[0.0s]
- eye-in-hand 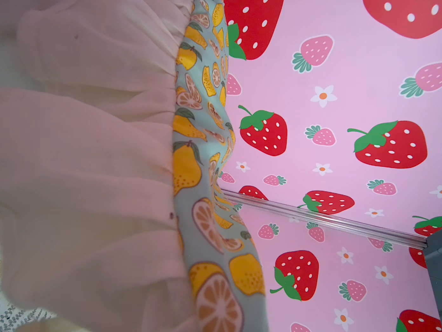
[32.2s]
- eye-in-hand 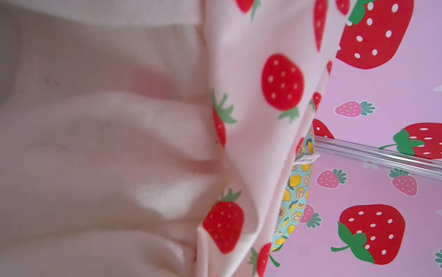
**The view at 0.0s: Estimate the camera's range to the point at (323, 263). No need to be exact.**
0.84 metres

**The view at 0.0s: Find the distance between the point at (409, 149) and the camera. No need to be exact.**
0.57 metres

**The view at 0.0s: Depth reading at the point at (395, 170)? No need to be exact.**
0.64 metres

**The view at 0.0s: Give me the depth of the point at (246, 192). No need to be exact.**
1.00 metres

